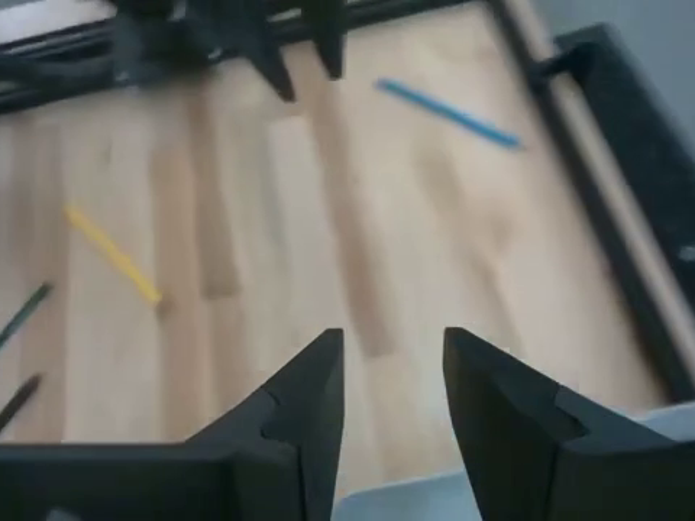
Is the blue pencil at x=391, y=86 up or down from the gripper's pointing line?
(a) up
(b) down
(a)
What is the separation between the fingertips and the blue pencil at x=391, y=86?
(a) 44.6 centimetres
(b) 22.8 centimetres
(a)
